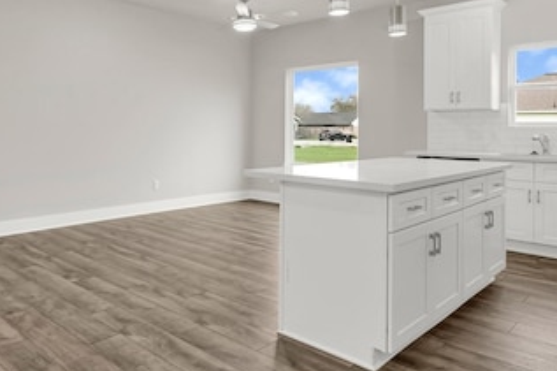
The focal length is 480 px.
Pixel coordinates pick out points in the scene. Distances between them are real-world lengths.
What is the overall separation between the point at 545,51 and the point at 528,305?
3.12m

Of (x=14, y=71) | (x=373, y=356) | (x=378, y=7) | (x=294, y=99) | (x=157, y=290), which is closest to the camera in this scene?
(x=373, y=356)

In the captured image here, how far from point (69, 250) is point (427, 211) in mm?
3207

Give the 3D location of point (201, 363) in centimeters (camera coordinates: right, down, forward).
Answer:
(-41, 87, 250)

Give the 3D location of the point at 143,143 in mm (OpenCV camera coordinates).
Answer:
(-1846, -573, 6233)

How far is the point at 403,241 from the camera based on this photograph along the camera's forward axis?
101 inches

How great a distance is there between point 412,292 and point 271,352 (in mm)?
790

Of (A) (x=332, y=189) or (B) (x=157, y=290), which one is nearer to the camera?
(A) (x=332, y=189)

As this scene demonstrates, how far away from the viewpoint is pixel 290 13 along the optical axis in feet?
21.6

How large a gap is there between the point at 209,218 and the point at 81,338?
3586mm

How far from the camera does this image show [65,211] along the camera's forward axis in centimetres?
539

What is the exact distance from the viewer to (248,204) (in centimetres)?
748

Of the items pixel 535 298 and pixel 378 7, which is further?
pixel 378 7

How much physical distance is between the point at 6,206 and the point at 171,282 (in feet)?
8.03

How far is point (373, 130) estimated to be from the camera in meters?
6.73

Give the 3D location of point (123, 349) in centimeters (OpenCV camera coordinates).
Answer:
(-83, 85, 256)

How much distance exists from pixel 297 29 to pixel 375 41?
4.44 ft

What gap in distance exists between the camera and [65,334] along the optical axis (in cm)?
267

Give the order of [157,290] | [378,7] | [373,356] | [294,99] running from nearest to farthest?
[373,356], [157,290], [378,7], [294,99]

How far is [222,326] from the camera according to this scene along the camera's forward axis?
2.94 metres

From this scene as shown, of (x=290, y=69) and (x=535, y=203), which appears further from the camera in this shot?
(x=290, y=69)

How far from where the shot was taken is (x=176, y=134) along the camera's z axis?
6725mm

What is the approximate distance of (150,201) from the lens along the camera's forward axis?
642cm
